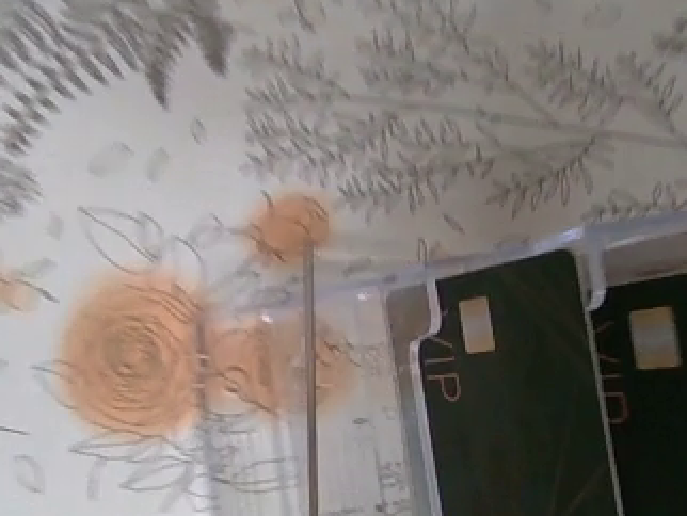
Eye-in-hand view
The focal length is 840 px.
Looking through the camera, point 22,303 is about 23.0 cm away.
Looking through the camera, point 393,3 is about 25.2 cm away.
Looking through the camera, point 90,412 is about 22.8 cm away.
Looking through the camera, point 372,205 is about 24.4 cm away.
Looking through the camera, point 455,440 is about 17.7 cm away.
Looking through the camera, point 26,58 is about 24.0 cm away.
